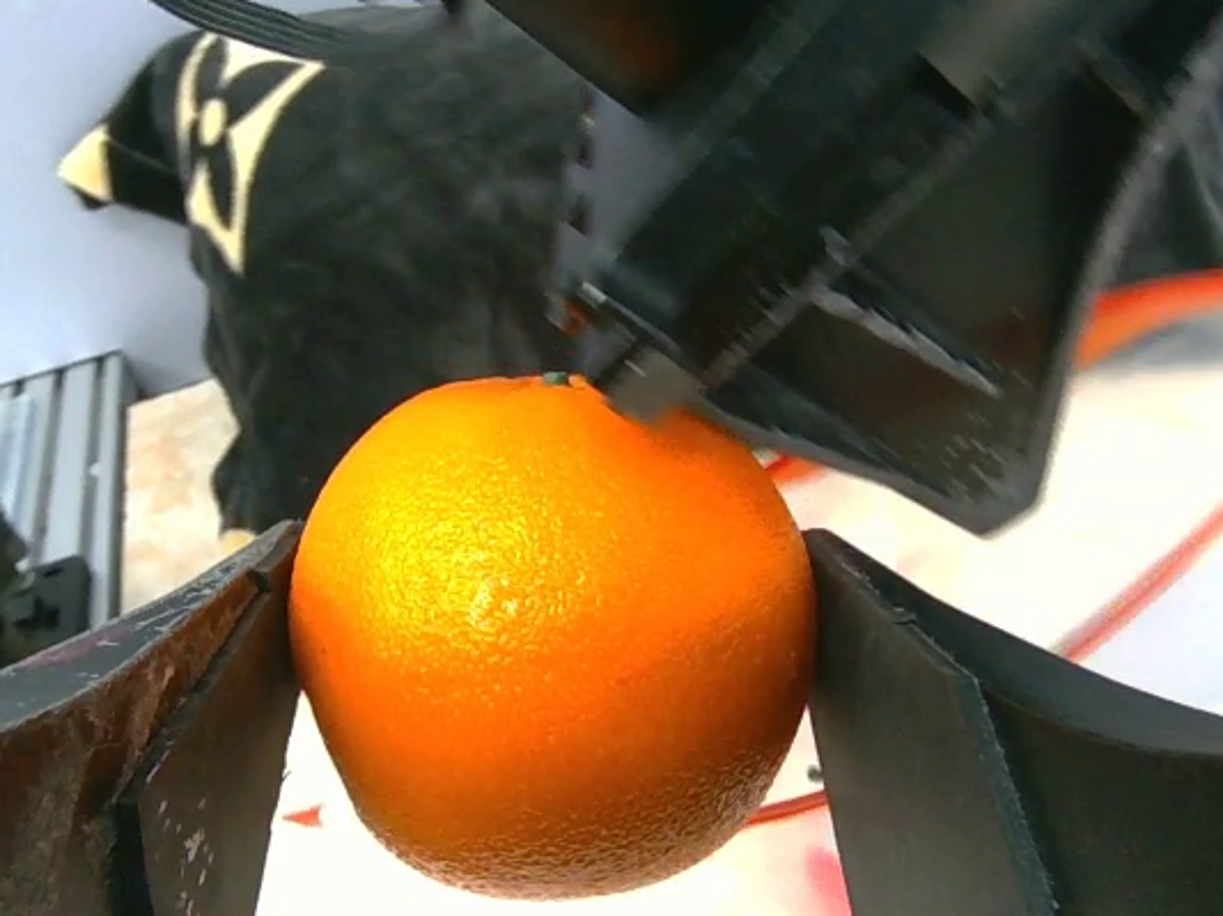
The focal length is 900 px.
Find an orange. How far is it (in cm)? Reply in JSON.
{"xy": [551, 602], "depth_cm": 10.2}
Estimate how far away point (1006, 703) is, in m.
0.081
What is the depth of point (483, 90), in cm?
45.6
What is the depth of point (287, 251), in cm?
44.6
